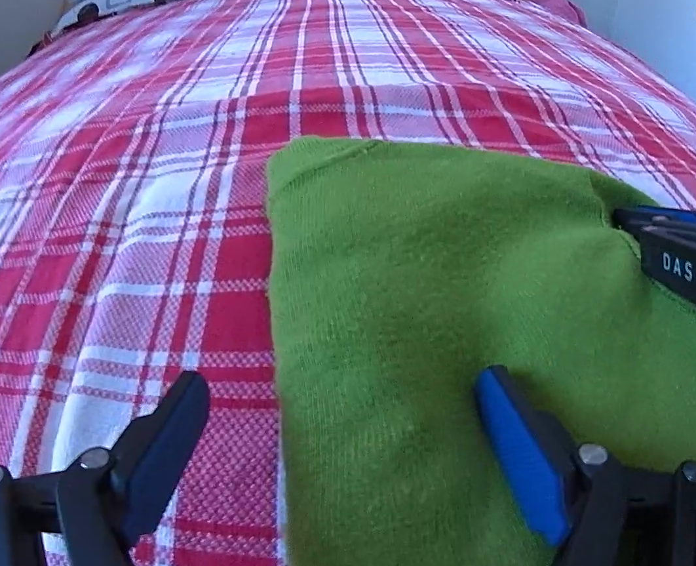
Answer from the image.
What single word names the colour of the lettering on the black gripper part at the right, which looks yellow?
White
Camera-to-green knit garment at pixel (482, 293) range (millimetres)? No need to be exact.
135 millimetres
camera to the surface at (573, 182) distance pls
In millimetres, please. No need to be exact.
177 millimetres
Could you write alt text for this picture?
Black gripper fingers with blue pads reach toward a piece of green fabric lying on a red and white plaid cloth.
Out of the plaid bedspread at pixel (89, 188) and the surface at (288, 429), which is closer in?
The surface at (288, 429)
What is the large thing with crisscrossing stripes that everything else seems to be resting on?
A plaid bed covering
